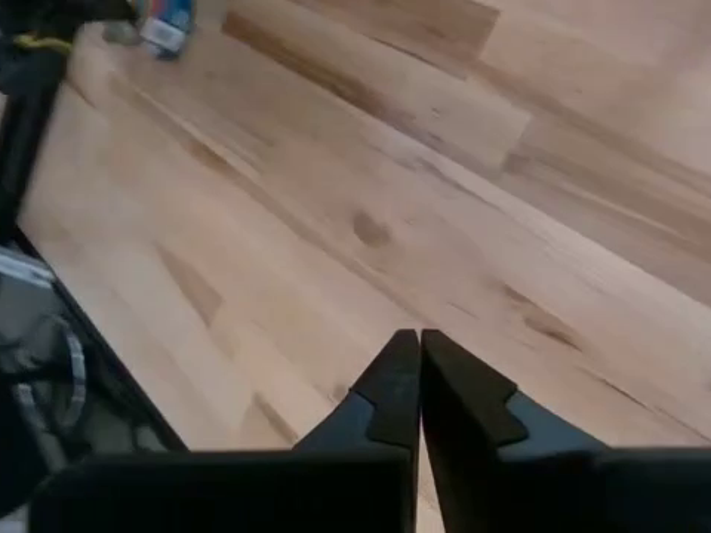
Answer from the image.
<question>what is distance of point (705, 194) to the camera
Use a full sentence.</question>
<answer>The depth of point (705, 194) is 21.8 cm.</answer>
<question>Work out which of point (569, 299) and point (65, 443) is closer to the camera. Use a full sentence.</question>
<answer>Of point (65, 443) and point (569, 299), the one nearer the lens is point (569, 299).</answer>
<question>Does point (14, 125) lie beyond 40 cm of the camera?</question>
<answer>yes</answer>
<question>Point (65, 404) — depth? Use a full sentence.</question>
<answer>As far as I can tell, point (65, 404) is 203.4 cm from the camera.</answer>
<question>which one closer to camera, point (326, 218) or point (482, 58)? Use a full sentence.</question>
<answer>Checking point (326, 218) against point (482, 58), the one with less depth is point (482, 58).</answer>
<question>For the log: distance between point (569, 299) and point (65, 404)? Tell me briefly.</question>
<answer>Straight-line distance, point (569, 299) to point (65, 404): 228.4 cm.</answer>
